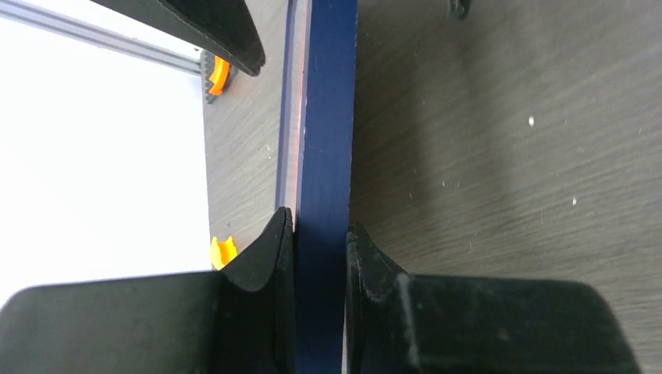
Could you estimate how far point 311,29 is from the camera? 13.6 centimeters
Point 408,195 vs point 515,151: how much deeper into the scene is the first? 6.7 centimeters
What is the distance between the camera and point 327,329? 11.9 centimeters
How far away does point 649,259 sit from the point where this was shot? 18.5 centimeters
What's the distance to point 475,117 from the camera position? 26.5 centimeters
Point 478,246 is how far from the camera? 25.6 centimeters
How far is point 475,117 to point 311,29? 17.7 centimeters
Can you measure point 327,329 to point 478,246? 17.8 centimeters
